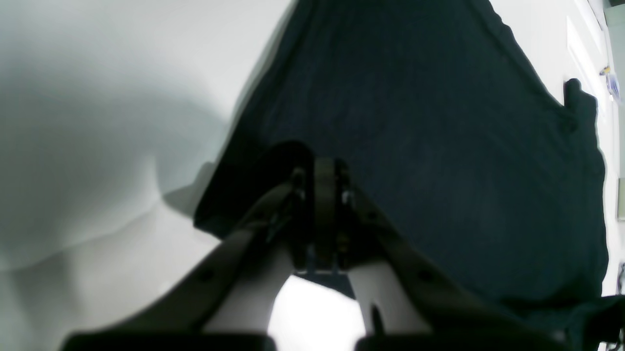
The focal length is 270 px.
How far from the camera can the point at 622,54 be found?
2.181ft

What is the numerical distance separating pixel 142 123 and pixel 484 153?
31.7cm

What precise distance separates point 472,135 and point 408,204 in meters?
0.14

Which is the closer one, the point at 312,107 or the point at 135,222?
the point at 135,222

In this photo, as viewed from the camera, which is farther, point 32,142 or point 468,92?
point 468,92

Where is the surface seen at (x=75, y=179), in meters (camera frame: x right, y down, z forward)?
(-0.113, 0.001, 0.122)

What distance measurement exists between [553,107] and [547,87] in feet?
0.11

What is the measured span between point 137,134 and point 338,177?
108 millimetres

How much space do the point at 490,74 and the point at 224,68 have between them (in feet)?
1.03

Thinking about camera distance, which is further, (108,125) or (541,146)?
(541,146)

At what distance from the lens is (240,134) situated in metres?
0.16

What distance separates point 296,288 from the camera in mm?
168

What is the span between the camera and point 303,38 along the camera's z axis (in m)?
0.19

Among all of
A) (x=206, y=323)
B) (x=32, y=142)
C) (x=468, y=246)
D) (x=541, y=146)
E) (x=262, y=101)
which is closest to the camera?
(x=206, y=323)

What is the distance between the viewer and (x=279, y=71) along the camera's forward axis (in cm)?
18.0

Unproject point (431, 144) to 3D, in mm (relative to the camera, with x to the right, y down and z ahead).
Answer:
(101, -31, 236)

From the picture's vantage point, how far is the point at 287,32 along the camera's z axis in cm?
18.6

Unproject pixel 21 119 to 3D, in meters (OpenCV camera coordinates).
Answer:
(-0.132, -0.026, 0.115)

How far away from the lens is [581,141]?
0.44 meters

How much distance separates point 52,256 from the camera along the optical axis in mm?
115

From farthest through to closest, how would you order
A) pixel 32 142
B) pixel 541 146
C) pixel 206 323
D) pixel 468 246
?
pixel 541 146 > pixel 468 246 > pixel 32 142 > pixel 206 323

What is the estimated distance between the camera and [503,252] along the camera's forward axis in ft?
0.88

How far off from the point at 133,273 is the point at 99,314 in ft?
0.07
